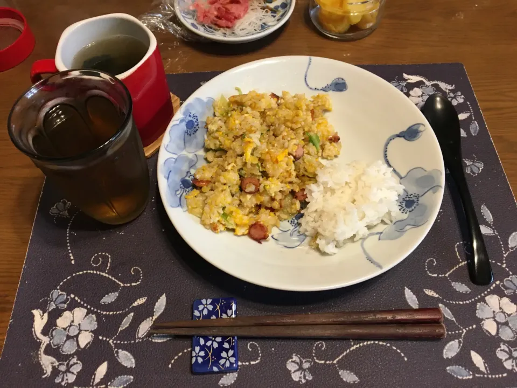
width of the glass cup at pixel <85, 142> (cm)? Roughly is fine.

Around 8 cm.

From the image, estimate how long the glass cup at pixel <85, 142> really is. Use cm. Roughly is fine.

Around 12 cm.

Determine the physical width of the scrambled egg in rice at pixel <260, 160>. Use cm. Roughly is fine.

Around 10 cm.

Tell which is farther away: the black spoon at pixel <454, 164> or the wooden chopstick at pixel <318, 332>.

The black spoon.

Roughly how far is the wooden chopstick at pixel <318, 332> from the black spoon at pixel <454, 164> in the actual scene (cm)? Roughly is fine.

Around 19 cm.

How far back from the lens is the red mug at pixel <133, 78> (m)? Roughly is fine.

Around 0.37 m.

